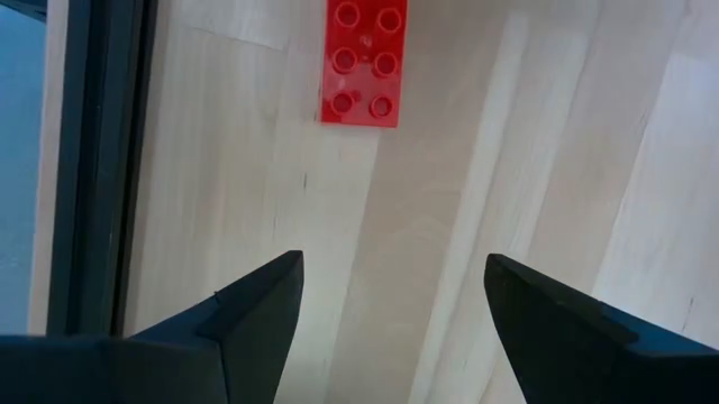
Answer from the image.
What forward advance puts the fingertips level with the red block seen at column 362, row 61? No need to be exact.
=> It's 2 inches.
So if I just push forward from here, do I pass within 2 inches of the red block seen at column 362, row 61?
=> No.
